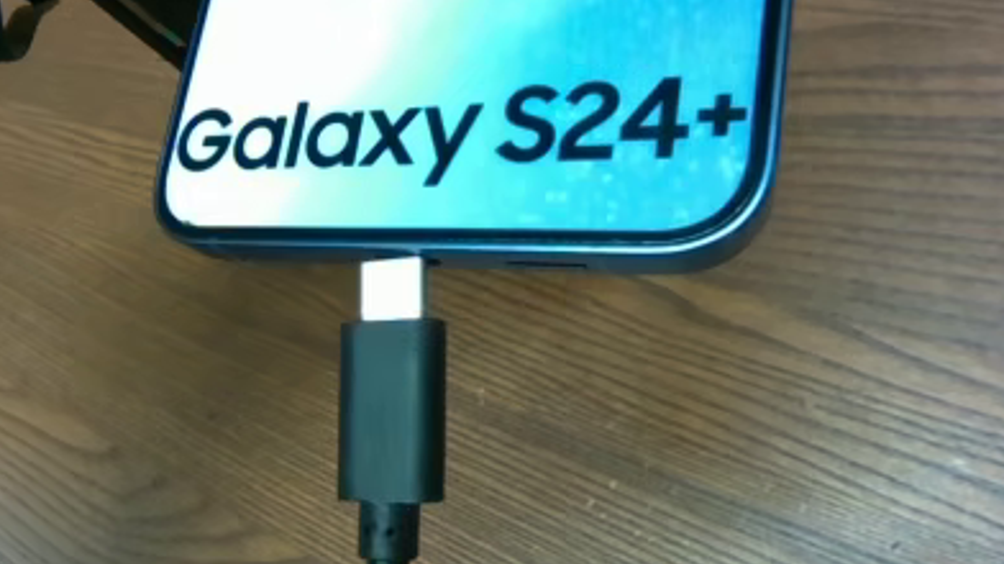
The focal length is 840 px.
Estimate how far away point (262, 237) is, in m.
0.10
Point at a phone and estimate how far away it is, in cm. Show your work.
Pixel: (485, 80)
Opposite edges: (183, 85), (782, 85)
Apparent size = 782 - 183 = 599 px
Real size ≈ 7.2 cm
Distance = focal length * real size / apparent size = 840 * 7.2 / 599 = 10.1 cm
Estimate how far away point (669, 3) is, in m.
0.09
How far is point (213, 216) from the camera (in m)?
0.10
